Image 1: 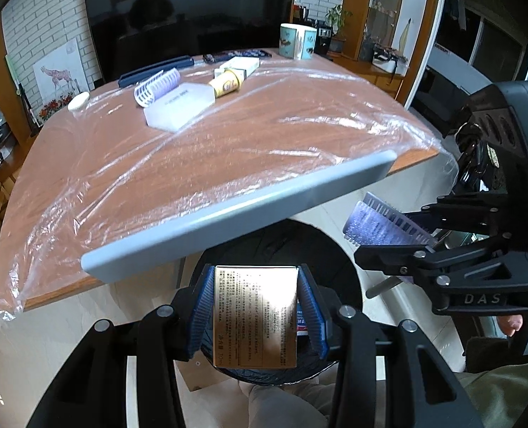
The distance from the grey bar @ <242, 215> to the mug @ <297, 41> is 44.0 centimetres.
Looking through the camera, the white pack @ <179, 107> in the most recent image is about 21.2 centimetres away.
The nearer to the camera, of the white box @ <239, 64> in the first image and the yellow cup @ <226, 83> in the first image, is the yellow cup.
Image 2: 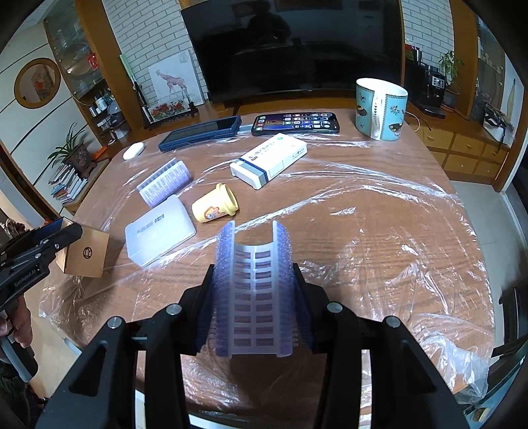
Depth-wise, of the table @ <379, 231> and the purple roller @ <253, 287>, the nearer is the purple roller.
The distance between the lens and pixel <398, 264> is 14.6 centimetres.
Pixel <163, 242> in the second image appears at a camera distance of 20.2 centimetres.
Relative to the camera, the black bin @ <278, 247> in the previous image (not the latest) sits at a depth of 36.1 centimetres.
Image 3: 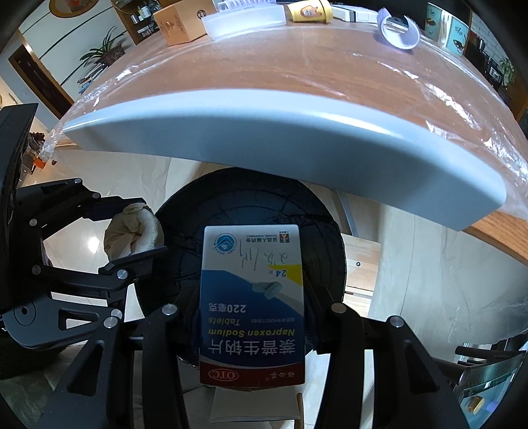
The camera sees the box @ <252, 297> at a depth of 8.1 centimetres.
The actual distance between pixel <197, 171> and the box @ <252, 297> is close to 110.6 centimetres.
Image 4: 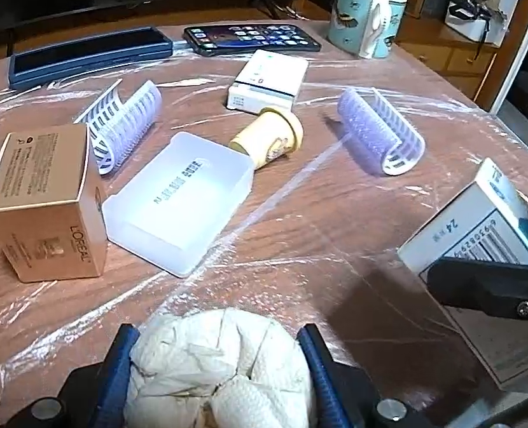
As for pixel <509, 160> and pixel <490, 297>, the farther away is pixel <509, 160>.
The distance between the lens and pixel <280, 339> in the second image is 7.5 centimetres.
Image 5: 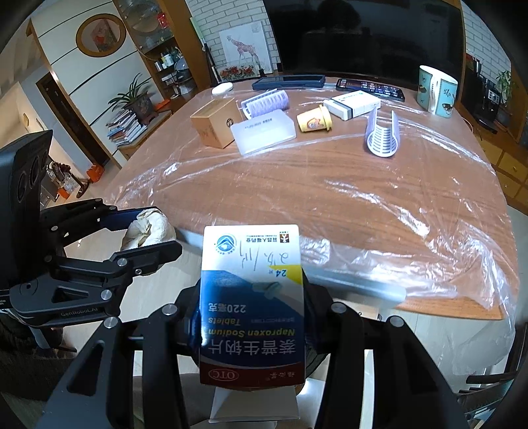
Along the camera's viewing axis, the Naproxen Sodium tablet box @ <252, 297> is 7.9 centimetres out.
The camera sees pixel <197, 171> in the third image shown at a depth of 109.0 centimetres.
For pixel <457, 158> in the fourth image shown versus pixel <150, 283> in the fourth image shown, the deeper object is pixel <457, 158> in the fourth image shown.
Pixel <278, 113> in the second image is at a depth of 33.3 centimetres.
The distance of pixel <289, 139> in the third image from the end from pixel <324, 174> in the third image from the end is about 2.1 centimetres.
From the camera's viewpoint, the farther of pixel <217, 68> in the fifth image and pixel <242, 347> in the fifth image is pixel <217, 68> in the fifth image.
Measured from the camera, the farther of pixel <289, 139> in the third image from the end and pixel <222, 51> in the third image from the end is pixel <222, 51> in the third image from the end.
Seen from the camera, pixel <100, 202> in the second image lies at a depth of 31.7 centimetres.
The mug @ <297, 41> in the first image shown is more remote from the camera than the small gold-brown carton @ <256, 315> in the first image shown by 25.7 centimetres.
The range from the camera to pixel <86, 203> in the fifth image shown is 14.9 centimetres.
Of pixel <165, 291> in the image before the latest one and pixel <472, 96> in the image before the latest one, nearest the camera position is pixel <165, 291> in the image before the latest one.
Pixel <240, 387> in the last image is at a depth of 6.2 centimetres.
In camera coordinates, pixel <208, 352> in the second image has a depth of 14.1 centimetres.
